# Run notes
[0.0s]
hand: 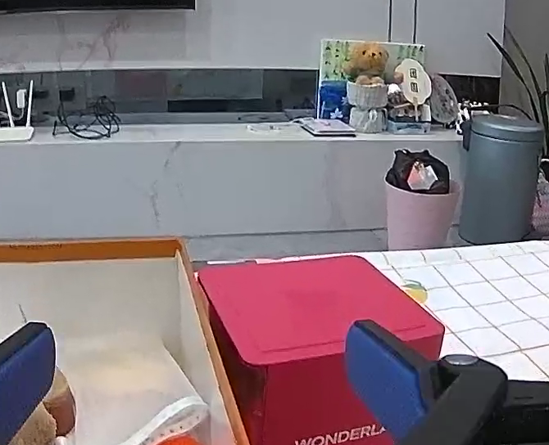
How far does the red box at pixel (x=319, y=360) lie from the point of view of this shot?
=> about 30.0 centimeters
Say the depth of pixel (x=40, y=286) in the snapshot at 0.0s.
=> about 41.4 centimeters
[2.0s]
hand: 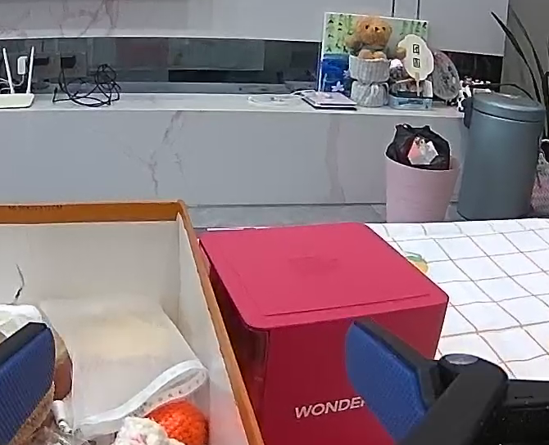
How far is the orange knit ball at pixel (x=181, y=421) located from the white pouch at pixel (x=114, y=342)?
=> about 10.0 centimeters
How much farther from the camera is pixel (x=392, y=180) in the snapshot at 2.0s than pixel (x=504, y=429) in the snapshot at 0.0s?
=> 152.6 centimeters
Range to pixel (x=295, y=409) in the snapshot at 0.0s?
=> about 30.3 centimeters
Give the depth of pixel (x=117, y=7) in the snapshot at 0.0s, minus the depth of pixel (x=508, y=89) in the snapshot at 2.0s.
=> -44.9 centimeters
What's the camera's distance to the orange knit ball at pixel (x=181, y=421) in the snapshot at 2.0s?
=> about 32.2 centimeters
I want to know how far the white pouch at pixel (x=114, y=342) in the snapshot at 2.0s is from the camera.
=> about 39.9 centimeters
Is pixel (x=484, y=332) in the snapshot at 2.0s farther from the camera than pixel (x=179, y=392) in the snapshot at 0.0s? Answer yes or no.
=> yes
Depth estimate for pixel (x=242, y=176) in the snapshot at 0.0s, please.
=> about 178.6 centimeters
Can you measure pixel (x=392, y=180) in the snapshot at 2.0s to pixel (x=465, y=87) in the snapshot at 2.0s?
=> about 61.7 centimeters
